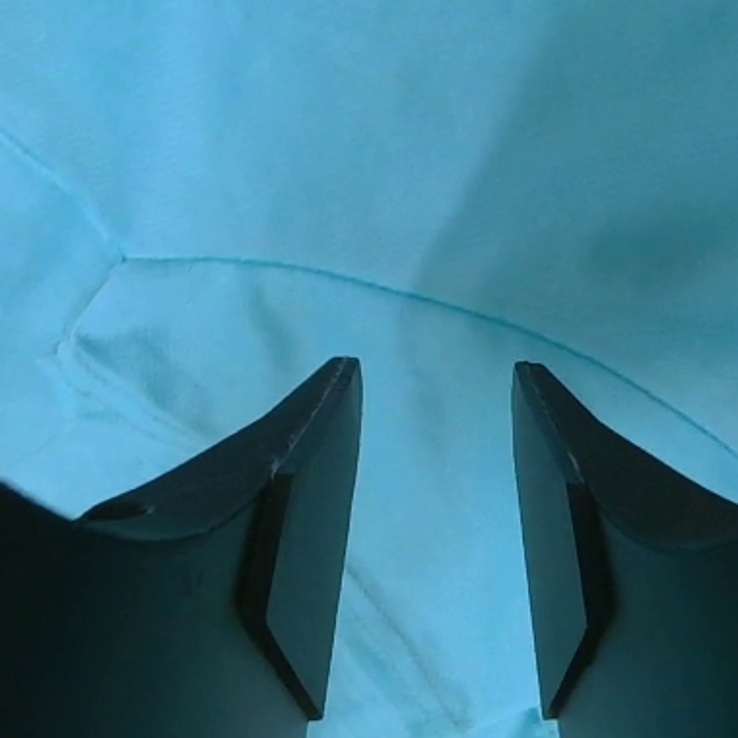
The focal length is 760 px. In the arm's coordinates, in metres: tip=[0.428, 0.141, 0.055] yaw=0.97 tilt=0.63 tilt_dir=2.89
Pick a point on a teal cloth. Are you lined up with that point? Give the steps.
Teal cloth: pixel (206, 107)
Going straight down, the gripper lands at: (471, 317)
Error right in the picture ≈ -0.067 m
Error up in the picture ≈ 0.048 m
Picture right, in the arm's axes = (cos(yaw), sin(yaw)) = (cos(0.97), sin(0.97)) = (0.565, 0.825)
Picture up, in the arm's axes = (-sin(yaw), cos(yaw)) = (-0.825, 0.565)
Move = error right * picture right + error up * picture up = -0.067 * (0.565, 0.825) + 0.048 * (-0.825, 0.565) = (-0.077, -0.028) m
New position = tip + move = (0.428, 0.141) + (-0.077, -0.028) = (0.351, 0.113) m
Length of the move = sqrt((-0.077)^2 + (-0.028)^2) = 0.082 m
Lined up (within 0.02 m)? 0.082 >= 0.02, so no
